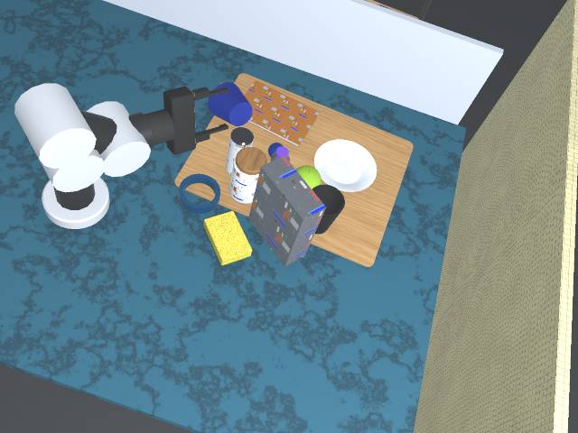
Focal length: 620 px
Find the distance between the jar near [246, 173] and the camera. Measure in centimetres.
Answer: 140cm.
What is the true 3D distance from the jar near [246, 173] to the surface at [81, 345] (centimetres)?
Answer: 50cm.
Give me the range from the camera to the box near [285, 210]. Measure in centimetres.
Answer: 130cm.
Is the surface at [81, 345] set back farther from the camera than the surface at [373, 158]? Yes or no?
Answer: No.
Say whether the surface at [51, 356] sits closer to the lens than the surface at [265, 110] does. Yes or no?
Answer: Yes.
